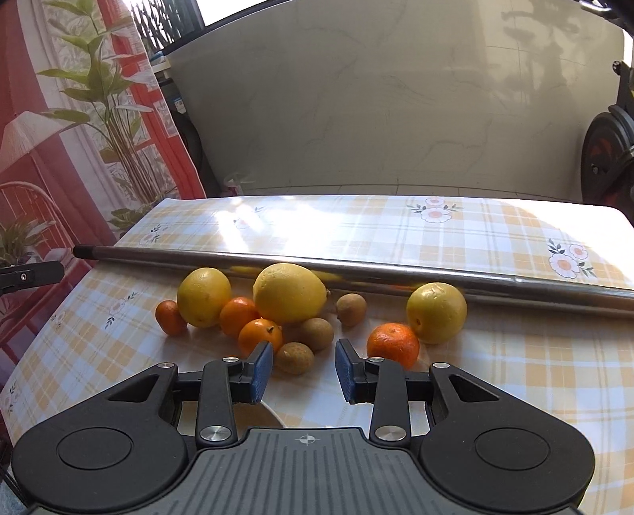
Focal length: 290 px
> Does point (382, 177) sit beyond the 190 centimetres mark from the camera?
No
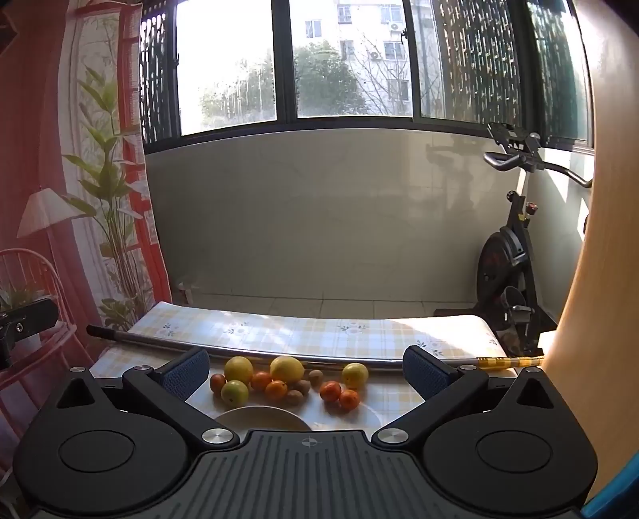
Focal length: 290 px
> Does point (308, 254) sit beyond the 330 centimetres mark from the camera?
No
